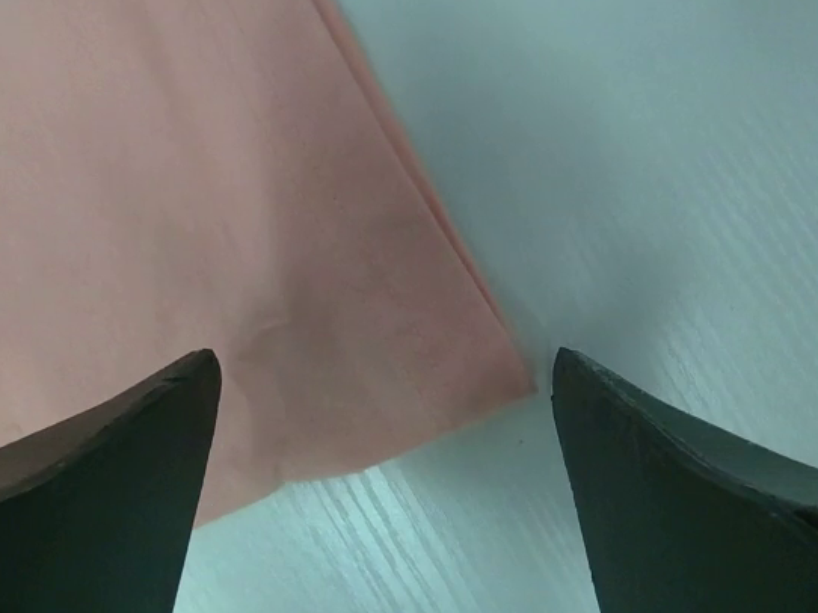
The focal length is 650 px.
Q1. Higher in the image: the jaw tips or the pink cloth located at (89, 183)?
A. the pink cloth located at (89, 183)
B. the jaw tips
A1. A

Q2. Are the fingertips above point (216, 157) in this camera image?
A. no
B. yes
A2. A

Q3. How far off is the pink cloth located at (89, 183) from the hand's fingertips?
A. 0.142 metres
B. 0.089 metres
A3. B

